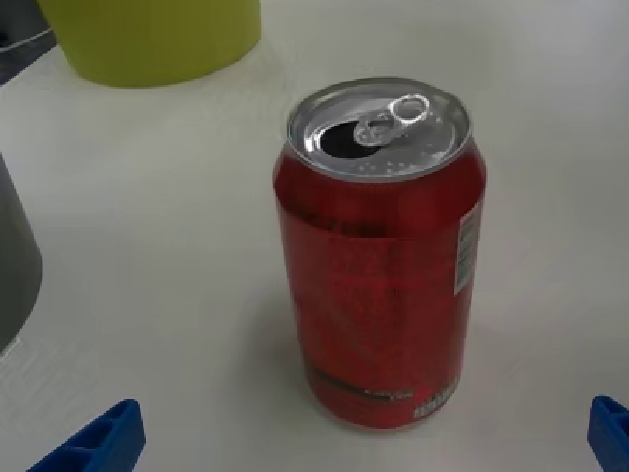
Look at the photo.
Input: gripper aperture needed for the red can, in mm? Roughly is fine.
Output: 62
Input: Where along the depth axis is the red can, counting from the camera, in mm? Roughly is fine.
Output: 167
